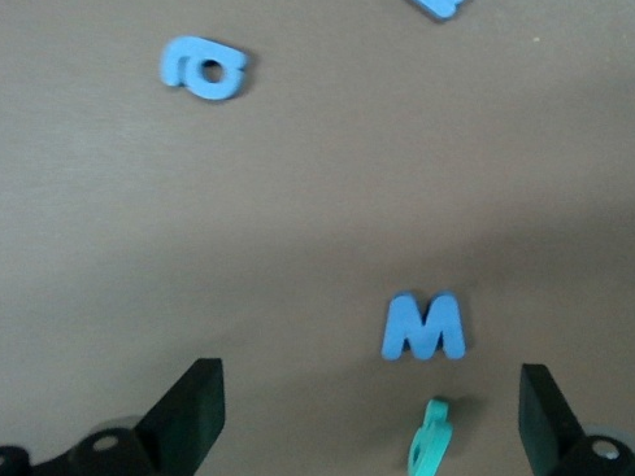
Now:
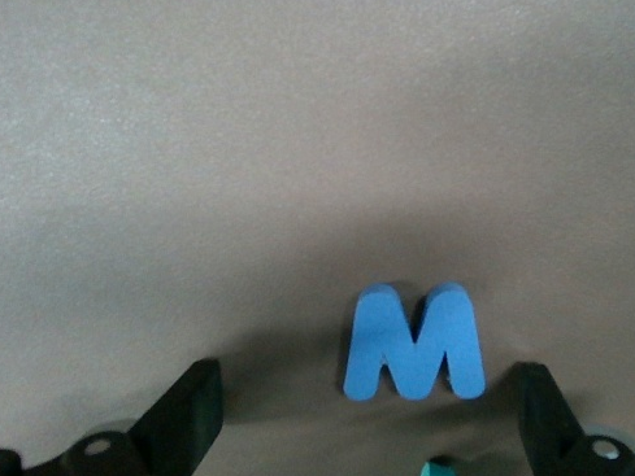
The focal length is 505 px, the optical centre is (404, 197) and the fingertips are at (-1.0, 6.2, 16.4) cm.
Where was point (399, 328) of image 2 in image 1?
[415, 316]
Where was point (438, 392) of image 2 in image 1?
[436, 355]
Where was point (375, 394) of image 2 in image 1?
[400, 356]
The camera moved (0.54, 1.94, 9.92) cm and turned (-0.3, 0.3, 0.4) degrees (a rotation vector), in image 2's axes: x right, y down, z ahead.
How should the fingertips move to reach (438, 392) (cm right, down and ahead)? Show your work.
Same point in image 1: (436, 355)
Lens distortion: small
Corrected for the turn = (436, 355) rotated by (0.3, -0.3, -0.4) degrees = (434, 352)
Disparity in y = 352 - 392 = -40 px
Pixels from centre = 352 - 197 = 155 px
Depth = (focal length × move down - pixels from centre × move ahead) / disparity = (505 × 1.94 - 155 × 9.92) / (-40) = (979.7 - 1537.6) / (-40) = -557.9 / (-40) = 13.9 cm
Right of the camera = (x - centre x) × depth / focal length = (438 - 404) × 13.9 / 505 = 0.9 cm
Down from the camera = (y - centre y) × depth / focal length = (392 - 197) × 13.9 / 505 = 5.4 cm
Offset = (right, down, depth) - fingertips = (0.9, 5.4, 13.9) - (-1.0, 6.2, 16.4) = (1.9, -0.8, -2.5) cm
Between the fingers? maybe
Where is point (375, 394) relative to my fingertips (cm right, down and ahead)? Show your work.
Same point in image 1: (400, 356)
Lens distortion: small
Corrected for the turn = (400, 356) rotated by (0.3, -0.3, -0.4) degrees = (398, 353)
Disparity in y = 353 - 394 = -41 px
Pixels from centre = 353 - 197 = 156 px
Depth = (focal length × move down - pixels from centre × move ahead) / disparity = (505 × 1.94 - 156 × 9.92) / (-41) = (979.7 - 1547.52) / (-41) = -567.82 / (-41) = 13.8 cm
Right of the camera = (x - centre x) × depth / focal length = (375 - 404) × 13.8 / 505 = -0.8 cm
Down from the camera = (y - centre y) × depth / focal length = (394 - 197) × 13.8 / 505 = 5.4 cm
Offset = (right, down, depth) - fingertips = (-0.8, 5.4, 13.8) - (-1.0, 6.2, 16.4) = (0.2, -0.8, -2.6) cm
Between the fingers? yes
